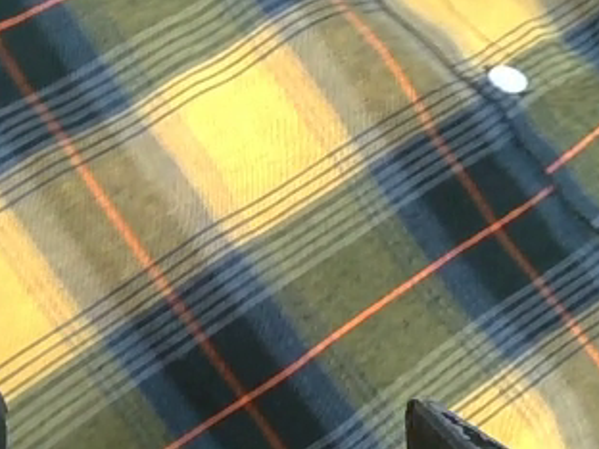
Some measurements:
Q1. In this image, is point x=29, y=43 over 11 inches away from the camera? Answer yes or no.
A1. no

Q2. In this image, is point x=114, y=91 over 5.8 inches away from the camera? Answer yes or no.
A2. yes

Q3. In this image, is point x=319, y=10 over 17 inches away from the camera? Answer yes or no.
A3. no

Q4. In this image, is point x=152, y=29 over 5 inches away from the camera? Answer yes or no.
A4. yes

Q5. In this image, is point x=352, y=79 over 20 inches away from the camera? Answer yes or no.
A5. no

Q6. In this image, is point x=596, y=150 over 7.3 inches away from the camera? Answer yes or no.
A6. yes

